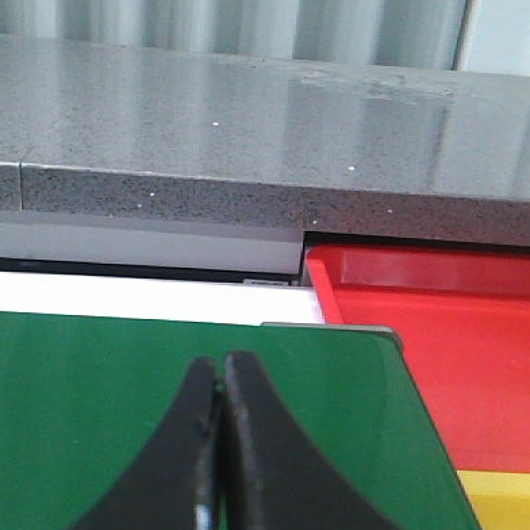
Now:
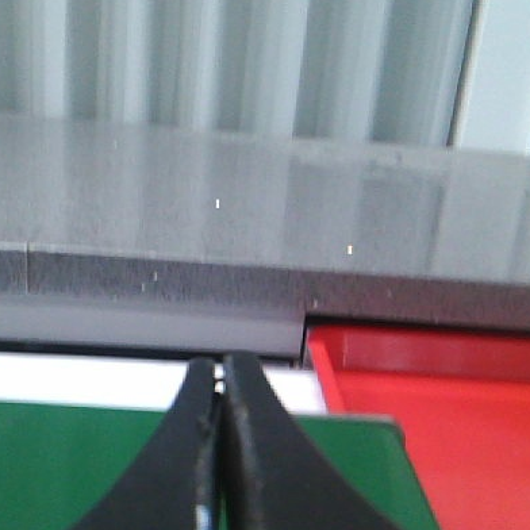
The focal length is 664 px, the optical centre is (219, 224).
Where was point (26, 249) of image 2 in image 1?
[18, 165]
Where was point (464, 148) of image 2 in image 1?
[469, 71]
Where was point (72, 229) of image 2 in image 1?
[66, 147]
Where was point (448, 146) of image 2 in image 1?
[452, 69]
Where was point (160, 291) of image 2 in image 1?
[157, 209]
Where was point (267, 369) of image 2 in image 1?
[265, 288]
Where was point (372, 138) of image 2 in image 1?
[374, 61]
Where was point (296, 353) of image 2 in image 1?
[295, 270]
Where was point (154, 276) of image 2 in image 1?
[151, 194]
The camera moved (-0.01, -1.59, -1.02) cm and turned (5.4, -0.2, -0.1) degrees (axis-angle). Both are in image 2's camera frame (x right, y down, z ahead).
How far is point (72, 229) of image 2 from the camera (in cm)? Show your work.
Same point in image 1: (66, 147)
Lens distortion: small
Corrected for the turn = (66, 147) rotated by (-5.4, 0.2, 0.1) degrees = (69, 210)
Parallax in y = 210 - 229 = -19 px
Pixels from centre = 210 - 224 = -14 px
Depth = (focal length * move down - pixels from centre * move ahead) / parallax = (664 * (-1.59) - (-14) * (-1.02)) / (-19) = (-1055.76 - 14.28) / (-19) = -1070.04 / (-19) = 56.3 cm
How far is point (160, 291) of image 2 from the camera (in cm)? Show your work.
Same point in image 1: (157, 209)
Lens distortion: small
Corrected for the turn = (157, 209) rotated by (-5.4, 0.2, 0.1) degrees = (159, 272)
Parallax in y = 272 - 291 = -19 px
Pixels from centre = 272 - 224 = 48 px
Depth = (focal length * move down - pixels from centre * move ahead) / parallax = (664 * (-1.59) - 48 * (-1.02)) / (-19) = (-1055.76 - (-48.96)) / (-19) = -1006.8 / (-19) = 53.0 cm
